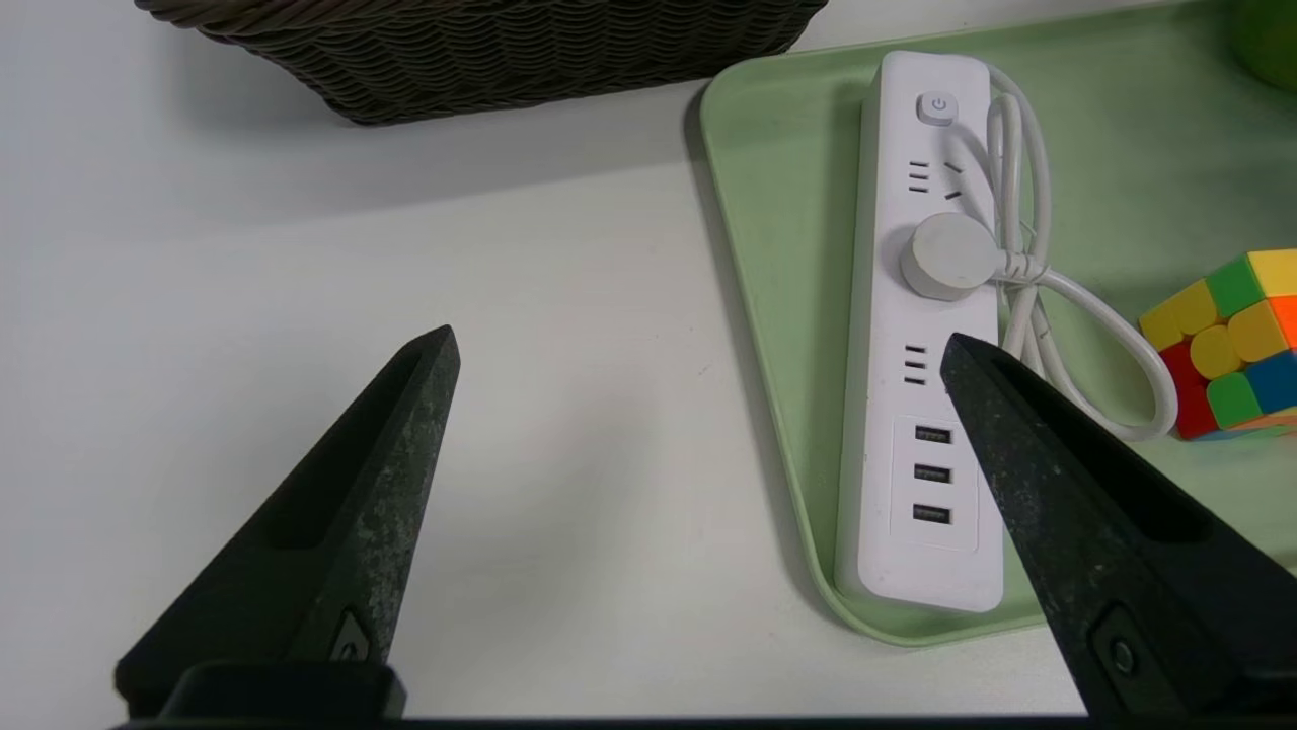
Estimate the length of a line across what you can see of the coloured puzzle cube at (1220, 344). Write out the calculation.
Actual span ≈ 6.3 cm
Endpoints: (1216, 270), (1227, 437)
Span in the image = √((1227 - 1216)² + (437 - 270)²) = 167 px
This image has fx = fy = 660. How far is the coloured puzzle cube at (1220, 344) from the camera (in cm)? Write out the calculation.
Distance = focal length × actual span / span in the image = 660 × 6.3 / 167 = 24.9 cm
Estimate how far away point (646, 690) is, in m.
0.232
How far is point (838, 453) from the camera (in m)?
0.258
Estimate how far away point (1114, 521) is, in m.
0.076
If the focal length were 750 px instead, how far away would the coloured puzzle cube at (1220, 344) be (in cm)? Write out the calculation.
Distance = focal length × actual span / span in the image = 750 × 6.3 / 167 = 28.3 cm
